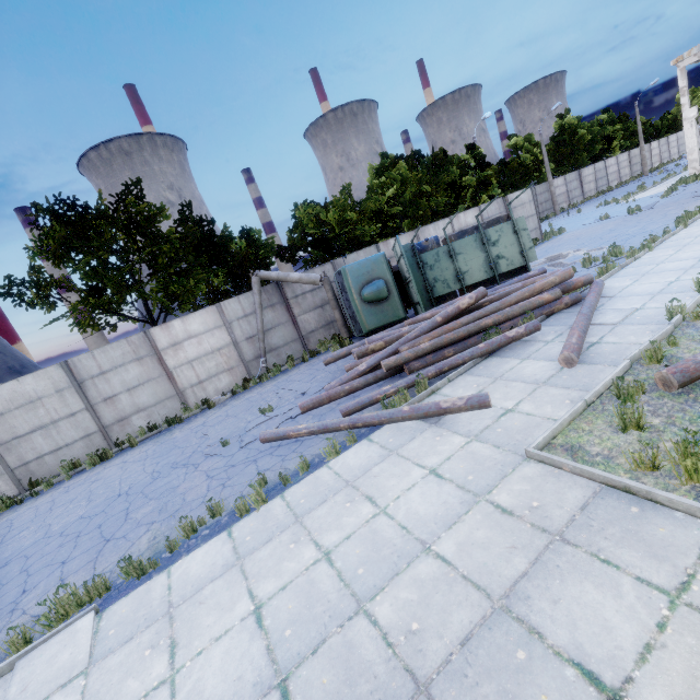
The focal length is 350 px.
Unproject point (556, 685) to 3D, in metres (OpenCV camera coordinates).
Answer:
(1.57, 2.55, 2.66)

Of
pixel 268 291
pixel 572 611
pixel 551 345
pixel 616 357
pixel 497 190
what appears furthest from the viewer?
pixel 497 190

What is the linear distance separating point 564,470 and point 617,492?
623mm

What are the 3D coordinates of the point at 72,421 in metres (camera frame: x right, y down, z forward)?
(-10.19, 2.63, 12.87)

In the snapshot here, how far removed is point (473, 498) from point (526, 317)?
6.52 m

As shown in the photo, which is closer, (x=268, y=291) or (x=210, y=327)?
(x=210, y=327)

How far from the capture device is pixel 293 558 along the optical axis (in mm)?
4848

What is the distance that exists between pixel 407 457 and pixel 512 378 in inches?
120

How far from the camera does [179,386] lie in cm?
1454

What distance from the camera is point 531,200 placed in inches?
964

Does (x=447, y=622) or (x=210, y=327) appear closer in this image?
(x=447, y=622)

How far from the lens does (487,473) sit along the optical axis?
5.05 m

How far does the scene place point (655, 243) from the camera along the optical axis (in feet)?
42.2

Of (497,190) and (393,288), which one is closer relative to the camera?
(393,288)

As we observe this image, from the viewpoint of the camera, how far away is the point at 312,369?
46.3 ft

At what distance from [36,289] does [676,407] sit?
21631 millimetres

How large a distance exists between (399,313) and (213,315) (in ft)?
26.1

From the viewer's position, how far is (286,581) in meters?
4.52

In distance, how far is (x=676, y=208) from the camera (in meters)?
18.3

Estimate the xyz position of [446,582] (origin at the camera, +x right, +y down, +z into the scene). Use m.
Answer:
(1.03, 2.48, 3.74)

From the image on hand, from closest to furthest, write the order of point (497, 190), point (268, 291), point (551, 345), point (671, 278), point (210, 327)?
point (551, 345)
point (671, 278)
point (210, 327)
point (268, 291)
point (497, 190)

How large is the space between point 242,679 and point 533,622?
9.52 feet

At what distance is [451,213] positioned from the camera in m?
25.8
